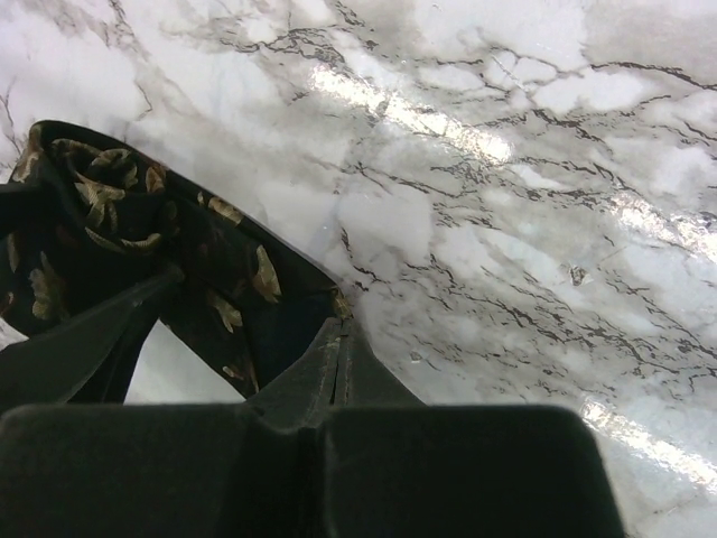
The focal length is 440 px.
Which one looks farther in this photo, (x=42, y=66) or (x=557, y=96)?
(x=42, y=66)

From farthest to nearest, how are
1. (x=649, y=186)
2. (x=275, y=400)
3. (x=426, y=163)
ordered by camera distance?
(x=426, y=163) → (x=649, y=186) → (x=275, y=400)

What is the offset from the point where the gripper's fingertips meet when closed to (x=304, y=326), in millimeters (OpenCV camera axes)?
(-18, 4, 39)

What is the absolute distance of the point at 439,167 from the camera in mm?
170

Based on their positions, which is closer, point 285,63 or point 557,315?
point 557,315

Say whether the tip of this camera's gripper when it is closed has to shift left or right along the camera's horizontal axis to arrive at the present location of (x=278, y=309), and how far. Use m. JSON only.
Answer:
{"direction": "left", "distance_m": 0.030}

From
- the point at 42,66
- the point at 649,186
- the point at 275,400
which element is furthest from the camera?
the point at 42,66

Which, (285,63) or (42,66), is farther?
(42,66)

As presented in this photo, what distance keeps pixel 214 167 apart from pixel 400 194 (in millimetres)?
92

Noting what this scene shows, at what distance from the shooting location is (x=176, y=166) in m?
0.215

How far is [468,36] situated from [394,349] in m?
0.125

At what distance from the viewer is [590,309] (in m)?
0.158

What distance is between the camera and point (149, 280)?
169 mm

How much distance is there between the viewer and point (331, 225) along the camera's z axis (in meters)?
0.190

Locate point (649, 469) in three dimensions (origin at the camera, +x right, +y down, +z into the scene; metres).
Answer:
(0.105, 0.072, 0.158)

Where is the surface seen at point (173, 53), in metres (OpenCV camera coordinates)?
(-0.089, -0.103, 0.207)

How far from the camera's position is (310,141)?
7.39 inches

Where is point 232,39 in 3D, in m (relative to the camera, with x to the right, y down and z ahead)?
(-0.058, -0.103, 0.194)

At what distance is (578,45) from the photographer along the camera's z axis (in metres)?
0.147

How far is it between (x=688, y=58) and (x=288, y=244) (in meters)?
0.159

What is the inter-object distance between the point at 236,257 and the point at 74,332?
0.076 metres

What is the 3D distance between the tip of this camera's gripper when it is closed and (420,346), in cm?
4.7

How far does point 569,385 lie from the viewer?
16.4 cm

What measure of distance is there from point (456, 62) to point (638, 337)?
4.68 inches

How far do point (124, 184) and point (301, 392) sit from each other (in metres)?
0.163

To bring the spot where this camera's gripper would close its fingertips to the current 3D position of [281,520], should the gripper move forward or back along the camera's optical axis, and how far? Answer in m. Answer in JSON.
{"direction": "back", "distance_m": 0.095}

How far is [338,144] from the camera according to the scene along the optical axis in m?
0.183
